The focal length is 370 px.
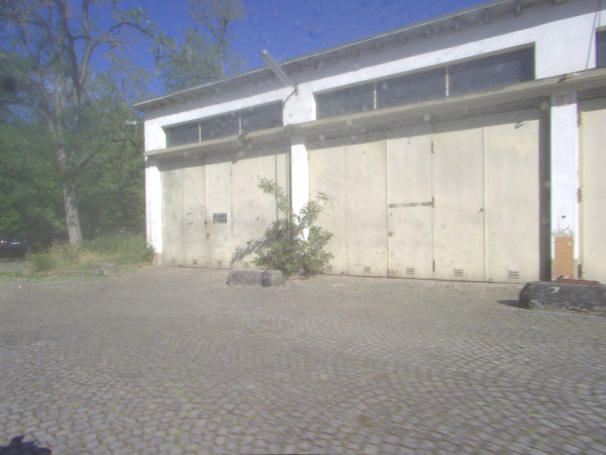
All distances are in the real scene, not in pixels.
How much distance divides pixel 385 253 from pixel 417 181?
1.84 m

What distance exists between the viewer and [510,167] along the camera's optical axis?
8.05 metres

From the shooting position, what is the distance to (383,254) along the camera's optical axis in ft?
30.7

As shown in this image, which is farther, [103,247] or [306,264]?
[103,247]

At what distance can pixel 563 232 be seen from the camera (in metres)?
7.52

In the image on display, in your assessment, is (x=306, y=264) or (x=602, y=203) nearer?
(x=602, y=203)

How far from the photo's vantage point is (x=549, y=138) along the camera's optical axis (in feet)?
25.5

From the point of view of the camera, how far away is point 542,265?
7.78m

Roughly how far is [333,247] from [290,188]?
81.4 inches

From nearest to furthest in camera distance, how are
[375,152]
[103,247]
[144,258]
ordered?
[375,152], [144,258], [103,247]

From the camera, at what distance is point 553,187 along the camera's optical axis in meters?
7.64

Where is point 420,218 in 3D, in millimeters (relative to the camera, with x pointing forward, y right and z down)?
(8949, 2780, -199)

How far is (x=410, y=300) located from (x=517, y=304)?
1.70m

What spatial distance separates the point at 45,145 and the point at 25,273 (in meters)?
4.56

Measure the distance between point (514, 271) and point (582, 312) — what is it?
2.58m

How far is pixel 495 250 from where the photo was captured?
8202mm

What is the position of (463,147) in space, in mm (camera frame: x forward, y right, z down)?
(8496, 3574, -1710)

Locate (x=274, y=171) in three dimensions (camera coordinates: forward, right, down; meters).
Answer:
(10.94, -0.86, -1.59)

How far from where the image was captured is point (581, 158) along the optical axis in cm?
749

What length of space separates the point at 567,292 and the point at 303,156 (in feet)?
22.1

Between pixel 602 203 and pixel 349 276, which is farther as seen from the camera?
pixel 349 276

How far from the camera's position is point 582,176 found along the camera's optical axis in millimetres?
7495

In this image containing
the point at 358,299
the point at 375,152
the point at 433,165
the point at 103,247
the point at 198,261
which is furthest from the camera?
the point at 103,247
